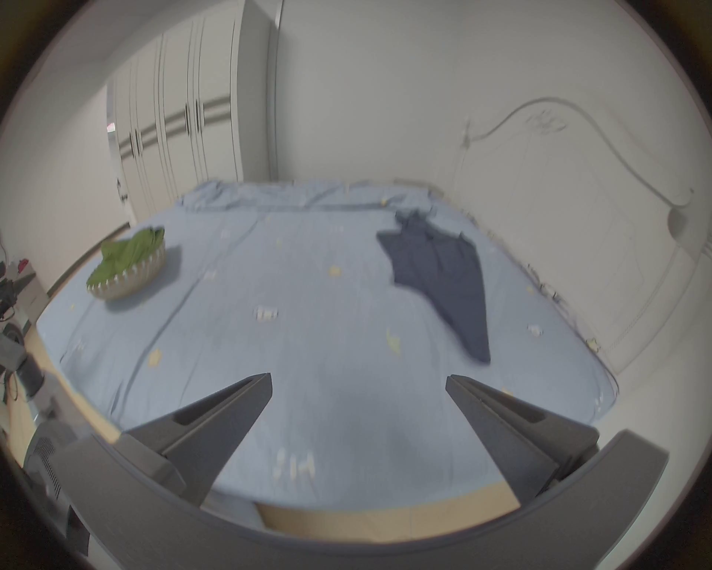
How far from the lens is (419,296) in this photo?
41.9 centimetres

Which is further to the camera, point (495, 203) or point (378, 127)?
point (378, 127)

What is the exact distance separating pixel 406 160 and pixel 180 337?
76.70 inches

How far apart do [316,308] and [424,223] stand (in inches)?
21.81

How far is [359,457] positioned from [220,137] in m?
1.80

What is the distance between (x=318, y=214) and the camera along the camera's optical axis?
768 millimetres

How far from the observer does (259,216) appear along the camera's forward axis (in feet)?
2.38

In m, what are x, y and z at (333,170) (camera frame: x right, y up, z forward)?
(-0.208, 1.073, 1.639)

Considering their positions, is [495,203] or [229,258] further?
[495,203]

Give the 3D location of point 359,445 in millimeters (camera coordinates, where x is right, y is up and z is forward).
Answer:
(5, -195, 191)

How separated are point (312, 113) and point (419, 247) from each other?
165.3 centimetres

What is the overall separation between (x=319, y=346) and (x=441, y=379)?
0.663ft

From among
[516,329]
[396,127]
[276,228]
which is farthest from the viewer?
[396,127]

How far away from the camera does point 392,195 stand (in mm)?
901

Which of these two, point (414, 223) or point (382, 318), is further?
point (414, 223)

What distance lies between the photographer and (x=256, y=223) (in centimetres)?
67.2

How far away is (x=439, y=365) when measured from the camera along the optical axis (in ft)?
0.94

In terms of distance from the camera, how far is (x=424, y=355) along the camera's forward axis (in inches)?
11.91

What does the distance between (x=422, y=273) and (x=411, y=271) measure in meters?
0.03

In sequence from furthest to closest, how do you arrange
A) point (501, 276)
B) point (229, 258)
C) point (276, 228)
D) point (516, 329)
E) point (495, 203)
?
point (495, 203) → point (276, 228) → point (501, 276) → point (229, 258) → point (516, 329)

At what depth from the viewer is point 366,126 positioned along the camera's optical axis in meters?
1.38

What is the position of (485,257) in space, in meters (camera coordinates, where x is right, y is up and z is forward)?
(0.473, 0.101, 0.613)

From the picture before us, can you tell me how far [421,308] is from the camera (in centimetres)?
38.8
